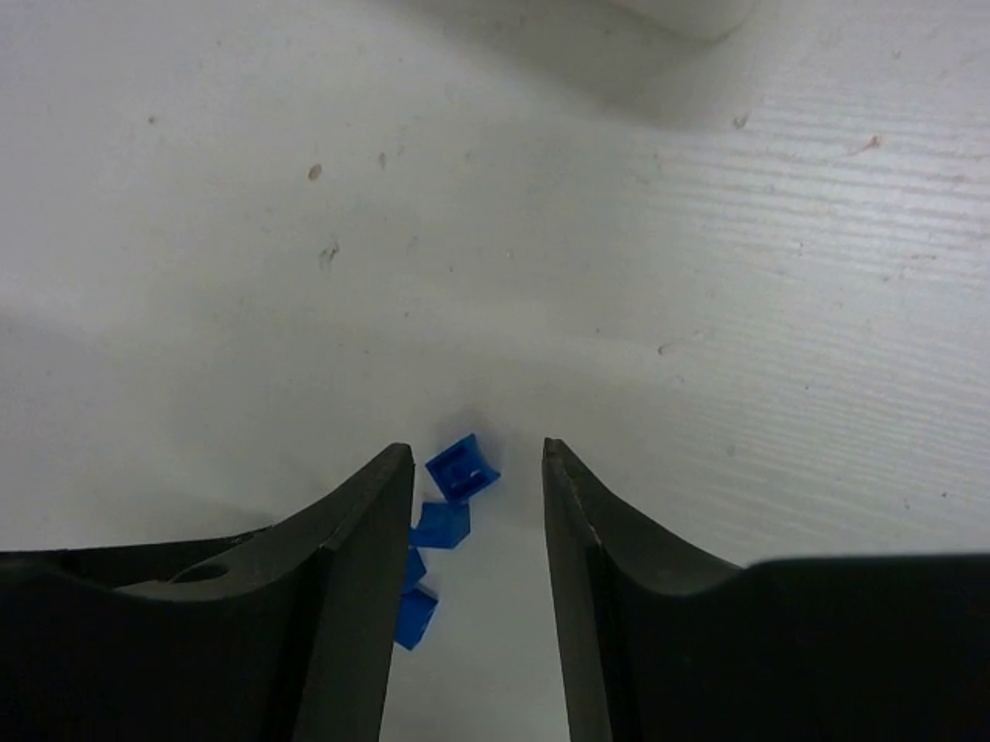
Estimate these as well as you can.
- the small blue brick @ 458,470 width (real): 0.017 metres.
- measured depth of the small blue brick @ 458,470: 0.186 metres.
